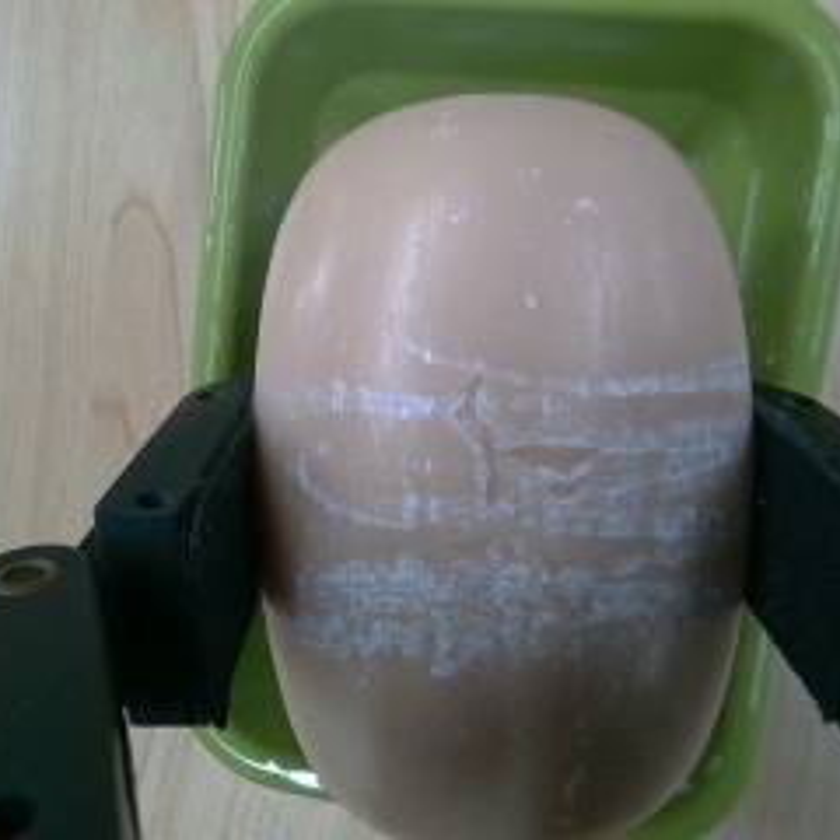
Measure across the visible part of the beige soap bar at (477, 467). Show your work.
Real size ~ 4.9 cm
Opposite edges: (260, 467), (747, 467)
Size in pixels = 747 - 260 = 487 px
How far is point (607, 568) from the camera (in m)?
0.071
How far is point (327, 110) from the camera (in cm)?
12.2
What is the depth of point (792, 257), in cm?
10.4
